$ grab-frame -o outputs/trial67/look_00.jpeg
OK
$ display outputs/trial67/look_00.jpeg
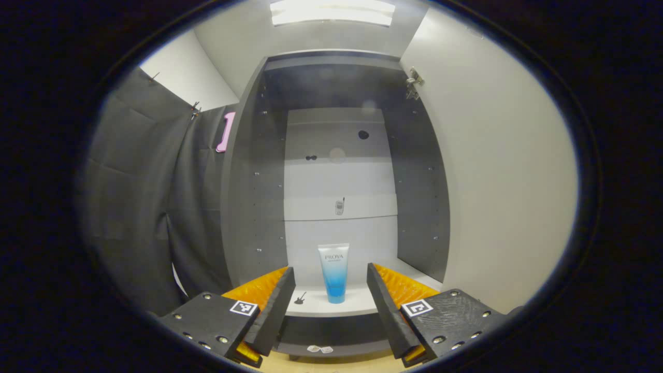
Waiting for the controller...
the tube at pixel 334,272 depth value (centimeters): 25.5
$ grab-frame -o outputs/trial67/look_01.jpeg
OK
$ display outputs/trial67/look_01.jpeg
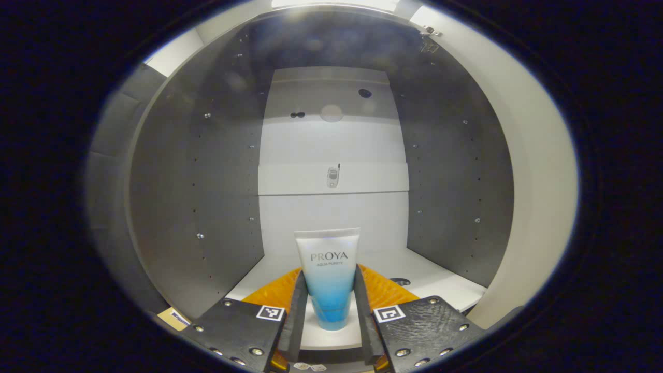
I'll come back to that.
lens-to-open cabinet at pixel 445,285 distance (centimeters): 16.7
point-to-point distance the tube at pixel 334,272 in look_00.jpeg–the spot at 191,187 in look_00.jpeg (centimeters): 98.5
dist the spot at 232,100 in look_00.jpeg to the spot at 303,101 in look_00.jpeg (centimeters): 245.6
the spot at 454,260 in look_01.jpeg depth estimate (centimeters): 19.5
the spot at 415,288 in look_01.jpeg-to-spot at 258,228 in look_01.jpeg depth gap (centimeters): 15.9
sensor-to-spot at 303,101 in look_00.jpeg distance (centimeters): 53.2
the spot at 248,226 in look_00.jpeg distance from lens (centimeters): 27.1
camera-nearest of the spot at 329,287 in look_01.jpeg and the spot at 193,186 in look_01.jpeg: spot at 329,287 in look_01.jpeg
